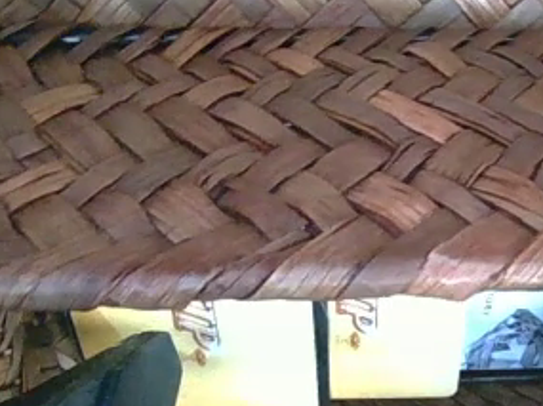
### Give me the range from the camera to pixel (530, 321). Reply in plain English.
The range from the camera to pixel (530, 321) is 19.4 cm.

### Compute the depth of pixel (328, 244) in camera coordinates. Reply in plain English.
Pixel (328, 244) lies at roughly 10.6 cm from the camera.

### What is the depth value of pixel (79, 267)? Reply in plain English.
Pixel (79, 267) appears at a camera distance of 10.5 cm.

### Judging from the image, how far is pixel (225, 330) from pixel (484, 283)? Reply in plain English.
In the real scene, pixel (225, 330) and pixel (484, 283) are separated by 10.5 cm, point to point.

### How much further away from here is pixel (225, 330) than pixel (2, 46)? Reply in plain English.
Behind pixel (2, 46), at a greater camera distance, sits pixel (225, 330), by 4.0 cm.

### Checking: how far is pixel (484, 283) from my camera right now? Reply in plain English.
The estimated depth of pixel (484, 283) from the camera is 10.0 cm.

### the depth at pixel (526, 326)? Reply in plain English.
Seen from the camera, pixel (526, 326) lies at a depth of 19.6 cm.

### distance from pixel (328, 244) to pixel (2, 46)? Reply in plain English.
The 3D distance between pixel (328, 244) and pixel (2, 46) comes to 8.3 cm.

